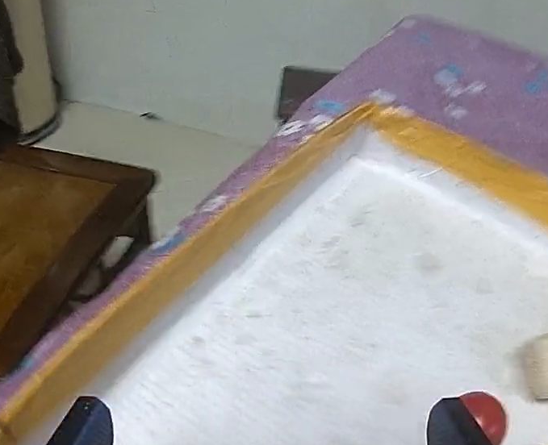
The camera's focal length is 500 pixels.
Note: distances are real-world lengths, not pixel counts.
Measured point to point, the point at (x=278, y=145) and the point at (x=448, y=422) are 0.266 m apart.
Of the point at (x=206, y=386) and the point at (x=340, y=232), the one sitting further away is the point at (x=340, y=232).
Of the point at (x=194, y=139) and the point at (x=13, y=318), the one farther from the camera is the point at (x=194, y=139).
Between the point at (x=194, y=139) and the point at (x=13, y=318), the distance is 1.265 m.
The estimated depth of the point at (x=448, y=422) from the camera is 0.100 m.
